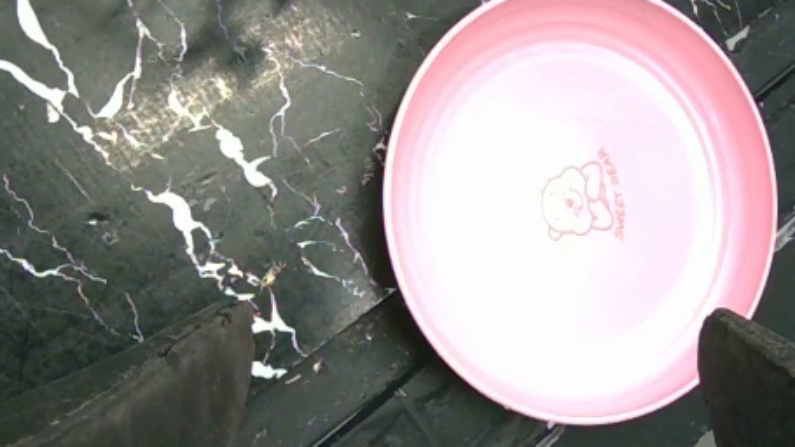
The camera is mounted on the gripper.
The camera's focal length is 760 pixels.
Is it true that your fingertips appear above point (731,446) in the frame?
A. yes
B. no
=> A
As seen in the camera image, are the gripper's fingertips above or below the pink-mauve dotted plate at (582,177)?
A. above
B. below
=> B
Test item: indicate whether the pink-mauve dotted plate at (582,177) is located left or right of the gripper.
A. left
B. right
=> B
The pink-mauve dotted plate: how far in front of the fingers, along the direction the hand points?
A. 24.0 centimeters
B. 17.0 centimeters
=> B
